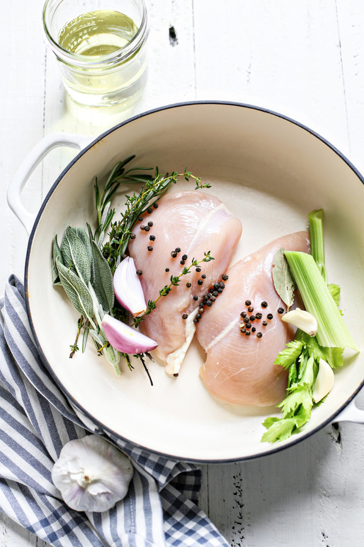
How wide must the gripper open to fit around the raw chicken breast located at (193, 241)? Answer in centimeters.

8.2 centimeters

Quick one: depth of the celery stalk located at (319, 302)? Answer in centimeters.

60.8 centimeters

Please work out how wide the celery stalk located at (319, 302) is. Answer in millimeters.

23 millimeters

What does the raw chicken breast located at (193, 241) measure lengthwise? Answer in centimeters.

15.7 centimeters

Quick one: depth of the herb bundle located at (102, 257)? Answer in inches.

23.8 inches

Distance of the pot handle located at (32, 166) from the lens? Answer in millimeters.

602 millimeters

